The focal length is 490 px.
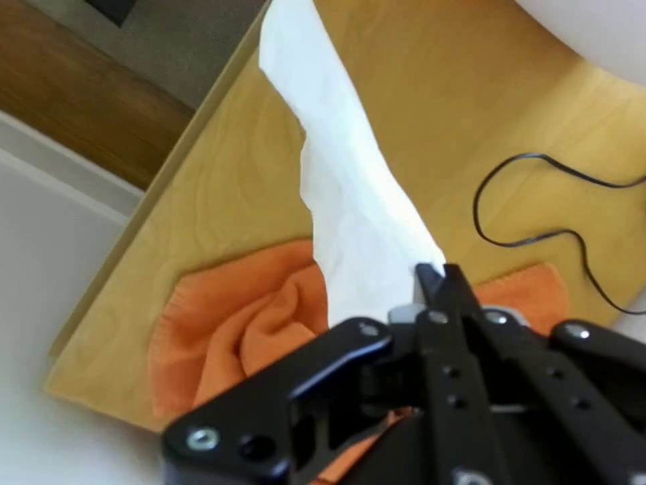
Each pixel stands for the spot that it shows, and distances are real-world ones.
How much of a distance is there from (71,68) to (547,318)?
1017 millimetres

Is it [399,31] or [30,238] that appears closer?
[399,31]

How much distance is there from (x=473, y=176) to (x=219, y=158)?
0.230m

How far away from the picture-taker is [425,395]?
0.091 meters

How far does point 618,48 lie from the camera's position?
1.085ft

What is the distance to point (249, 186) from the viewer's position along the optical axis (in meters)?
0.416

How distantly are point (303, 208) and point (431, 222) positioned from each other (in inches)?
4.86

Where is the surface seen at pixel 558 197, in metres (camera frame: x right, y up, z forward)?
(0.233, 0.044, 0.479)

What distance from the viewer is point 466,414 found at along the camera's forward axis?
0.084 m

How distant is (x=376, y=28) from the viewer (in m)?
0.390

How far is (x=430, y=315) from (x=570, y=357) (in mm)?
34

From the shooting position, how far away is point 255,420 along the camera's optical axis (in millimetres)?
90

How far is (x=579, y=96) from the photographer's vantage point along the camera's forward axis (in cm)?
44.3

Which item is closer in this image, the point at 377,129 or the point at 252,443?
the point at 252,443

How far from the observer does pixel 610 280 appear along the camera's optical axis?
53.2cm

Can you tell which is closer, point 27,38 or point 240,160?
point 240,160

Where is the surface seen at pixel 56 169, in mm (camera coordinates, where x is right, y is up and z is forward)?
(-527, 145, 1006)

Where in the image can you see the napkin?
[360, 215]
